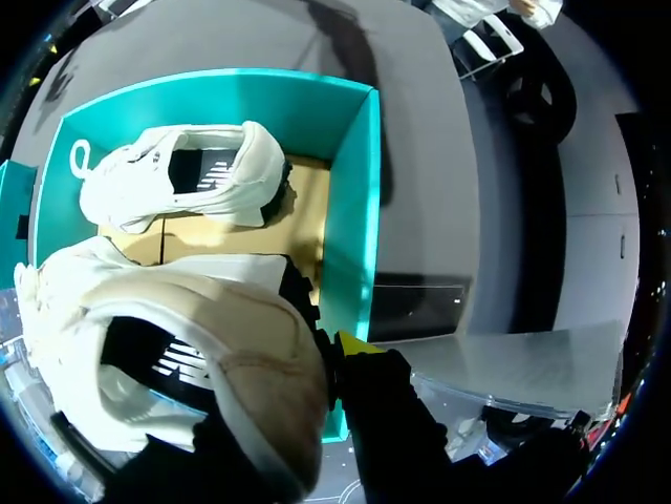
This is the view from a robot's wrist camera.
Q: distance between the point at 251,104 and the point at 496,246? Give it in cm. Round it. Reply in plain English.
It comes to 47 cm.
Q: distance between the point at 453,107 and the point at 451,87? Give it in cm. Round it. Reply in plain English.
It comes to 7 cm.
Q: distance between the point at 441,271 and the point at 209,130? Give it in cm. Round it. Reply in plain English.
It comes to 36 cm.
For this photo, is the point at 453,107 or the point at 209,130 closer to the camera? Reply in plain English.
Should be the point at 209,130.
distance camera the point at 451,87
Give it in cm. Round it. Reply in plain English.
It's about 33 cm away.
